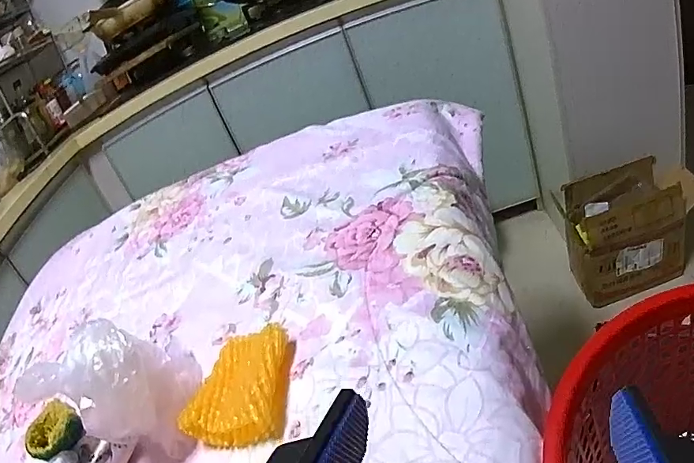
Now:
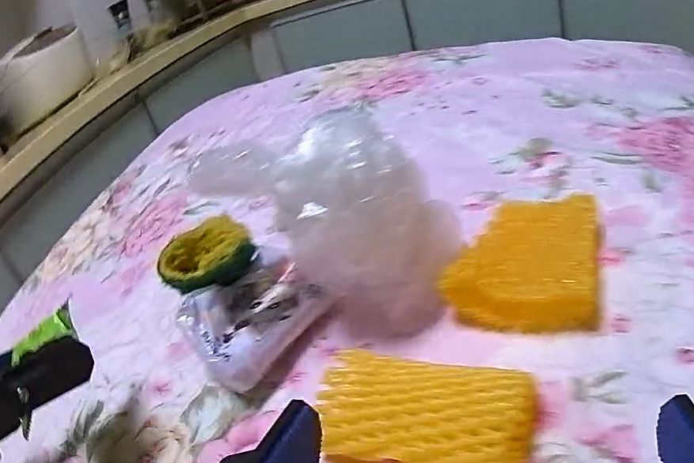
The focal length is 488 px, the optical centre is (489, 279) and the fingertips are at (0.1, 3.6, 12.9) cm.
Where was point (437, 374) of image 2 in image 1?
out of view
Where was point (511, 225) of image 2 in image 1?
[225, 365]
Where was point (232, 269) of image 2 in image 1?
[68, 440]
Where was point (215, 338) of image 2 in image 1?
out of view
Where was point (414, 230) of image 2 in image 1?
[152, 395]
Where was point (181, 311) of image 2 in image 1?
out of view
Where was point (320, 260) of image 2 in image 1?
[105, 431]
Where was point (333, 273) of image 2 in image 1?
[116, 436]
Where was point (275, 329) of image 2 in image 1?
out of view
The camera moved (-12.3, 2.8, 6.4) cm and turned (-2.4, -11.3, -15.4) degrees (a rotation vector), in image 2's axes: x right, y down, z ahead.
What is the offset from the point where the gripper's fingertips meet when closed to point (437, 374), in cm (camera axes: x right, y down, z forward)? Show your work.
Same point in image 1: out of view, so can't triangulate
Depth by eye ≈ 17.0 cm
Right of the camera = (x − centre x) × depth ÷ focal length = (437 − 489) × 17.0 ÷ 488 = -1.8 cm
Down from the camera = (y − centre y) × depth ÷ focal length = (374 − 279) × 17.0 ÷ 488 = 3.3 cm
Offset = (right, down, depth) − fingertips = (-1.8, 3.3, 17.0) − (0.1, 3.6, 12.9) = (-1.9, -0.3, 4.1) cm
Would the fingertips close on that exact spot? no
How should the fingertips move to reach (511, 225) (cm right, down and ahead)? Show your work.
Same point in image 1: (225, 365)
Lens distortion: too large to triangulate
Depth by eye ≈ 23.0 cm
Right of the camera = (x − centre x) × depth ÷ focal length = (511 − 489) × 23.0 ÷ 488 = 1.0 cm
Down from the camera = (y − centre y) × depth ÷ focal length = (225 − 279) × 23.0 ÷ 488 = -2.5 cm
Offset = (right, down, depth) − fingertips = (1.0, -2.5, 23.0) − (0.1, 3.6, 12.9) = (0.9, -6.1, 10.1) cm
Would the fingertips close on that exact spot? no
